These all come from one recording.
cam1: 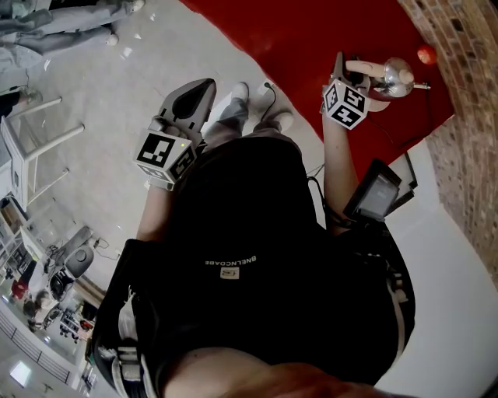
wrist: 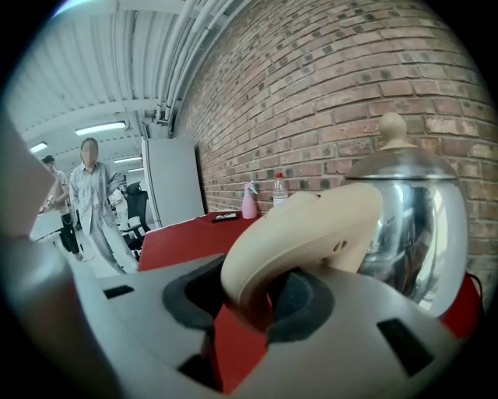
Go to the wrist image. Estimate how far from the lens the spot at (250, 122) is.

56.7 cm

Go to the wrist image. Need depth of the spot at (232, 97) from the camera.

62.1 cm

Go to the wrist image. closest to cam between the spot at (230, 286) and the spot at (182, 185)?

the spot at (230, 286)

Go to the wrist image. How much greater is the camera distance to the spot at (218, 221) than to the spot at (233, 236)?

17.5 cm

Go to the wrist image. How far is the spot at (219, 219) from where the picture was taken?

63.3 cm

